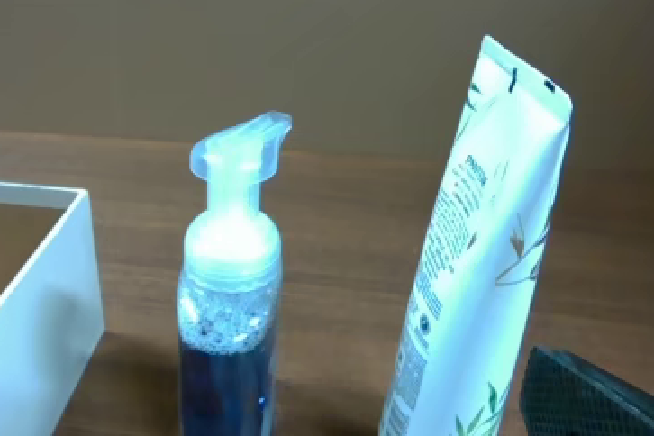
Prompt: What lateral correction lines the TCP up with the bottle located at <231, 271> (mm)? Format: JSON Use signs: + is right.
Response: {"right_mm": -12}

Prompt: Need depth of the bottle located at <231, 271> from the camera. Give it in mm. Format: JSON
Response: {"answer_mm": 241}

